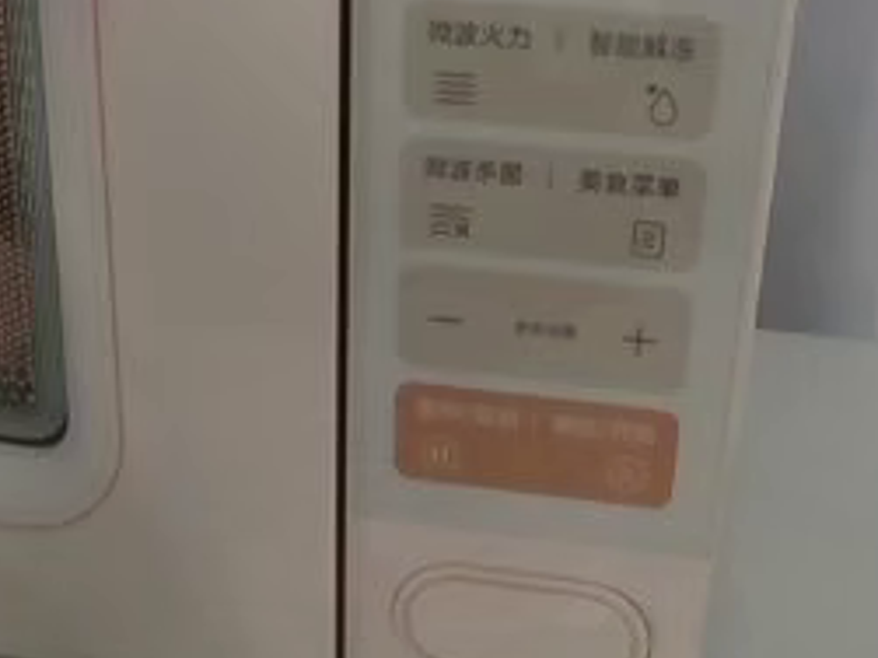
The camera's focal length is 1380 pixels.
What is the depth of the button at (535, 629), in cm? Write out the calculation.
Physical span ≈ 5.7 cm
Edge pixels: (392, 609), (648, 646)
Span in pixels = sqrt((648 - 392)^2 + (646 - 609)^2) = 259 px
Distance = focal length * physical span / span in pixels = 1380 * 5.7 / 259 = 30.4 cm
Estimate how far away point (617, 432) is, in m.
0.281
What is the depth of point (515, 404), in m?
0.283
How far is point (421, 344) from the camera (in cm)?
28.2
